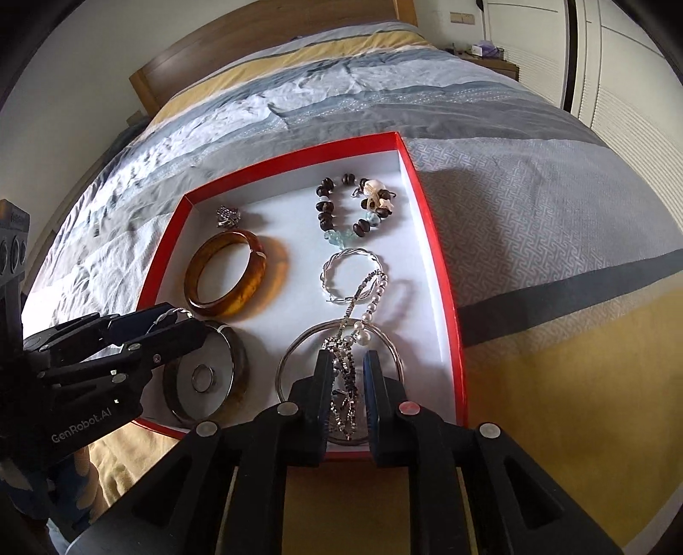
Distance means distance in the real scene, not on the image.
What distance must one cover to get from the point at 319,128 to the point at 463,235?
0.249 m

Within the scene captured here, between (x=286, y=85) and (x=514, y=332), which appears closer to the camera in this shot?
(x=514, y=332)

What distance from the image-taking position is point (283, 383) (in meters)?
0.140

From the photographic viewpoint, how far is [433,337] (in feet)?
0.440

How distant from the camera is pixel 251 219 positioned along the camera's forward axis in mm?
213

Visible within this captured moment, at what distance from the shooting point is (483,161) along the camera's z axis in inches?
7.59

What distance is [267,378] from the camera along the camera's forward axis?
143mm

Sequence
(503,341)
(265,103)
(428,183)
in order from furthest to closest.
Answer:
1. (265,103)
2. (428,183)
3. (503,341)

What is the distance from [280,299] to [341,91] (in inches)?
17.70

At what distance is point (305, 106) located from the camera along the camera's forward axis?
1.246ft

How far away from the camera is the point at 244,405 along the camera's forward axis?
13.7cm

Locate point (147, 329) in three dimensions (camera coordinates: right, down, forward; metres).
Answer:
(-0.130, 0.025, 0.134)

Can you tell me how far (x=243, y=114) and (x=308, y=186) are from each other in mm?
461

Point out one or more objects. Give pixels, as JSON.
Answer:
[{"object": "pearl-and-crystal strand", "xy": [363, 316]}]

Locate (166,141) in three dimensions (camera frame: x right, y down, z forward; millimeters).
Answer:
(-582, -480, 596)

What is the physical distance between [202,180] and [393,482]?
15.22 inches

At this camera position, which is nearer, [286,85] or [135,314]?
[135,314]

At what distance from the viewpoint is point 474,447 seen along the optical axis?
0.201 feet
